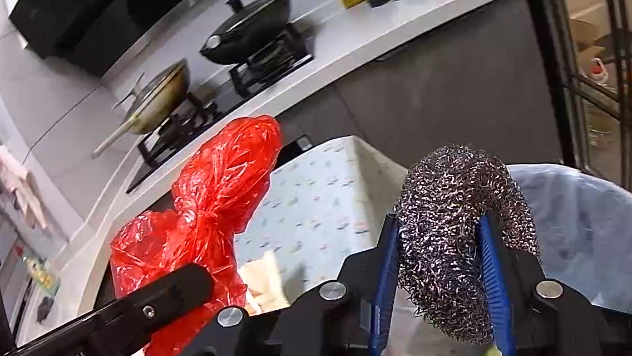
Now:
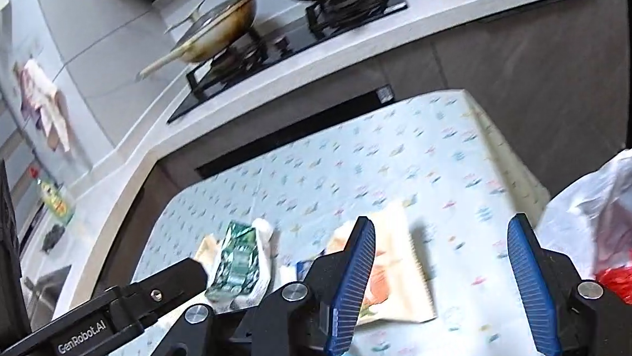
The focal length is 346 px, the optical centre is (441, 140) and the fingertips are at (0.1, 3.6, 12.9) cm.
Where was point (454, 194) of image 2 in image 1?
[328, 237]
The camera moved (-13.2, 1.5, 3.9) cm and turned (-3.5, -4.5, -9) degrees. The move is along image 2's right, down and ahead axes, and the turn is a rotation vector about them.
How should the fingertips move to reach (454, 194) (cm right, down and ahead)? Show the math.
In image 1: (328, 237)
Lens distortion: too large to triangulate
Estimated depth ~ 36.5 cm
Right of the camera = (x - centre x) * depth / focal length = (454 - 441) * 36.5 / 346 = 1.4 cm
Down from the camera = (y - centre y) * depth / focal length = (194 - 140) * 36.5 / 346 = 5.7 cm
From the fingertips = (right, down, depth) - fingertips = (1.4, 5.7, 36.5) - (0.1, 3.6, 12.9) = (1.3, 2.1, 23.6) cm
Would closing now pinch that exact spot? no
